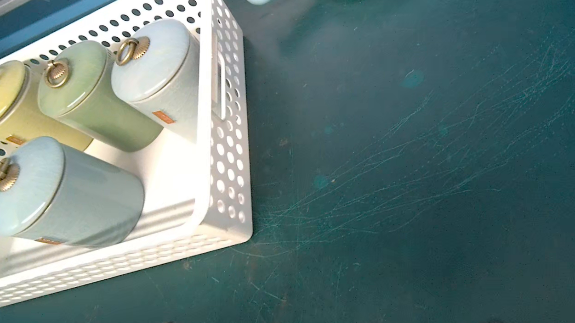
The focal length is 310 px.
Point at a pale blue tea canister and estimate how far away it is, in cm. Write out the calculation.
Pixel: (59, 197)
Edges: (56, 243), (72, 148)
Size in the image = √((72 − 56)² + (243 − 148)²) = 96 px
True size ≈ 8.0 cm
Distance from the camera = focal length × true size / size in the image = 310 × 8.0 / 96 = 25.8 cm
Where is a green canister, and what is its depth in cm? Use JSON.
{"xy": [77, 97], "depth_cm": 28.5}
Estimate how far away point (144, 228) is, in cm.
31.6
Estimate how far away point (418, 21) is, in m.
0.306
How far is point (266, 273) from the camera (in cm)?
26.0
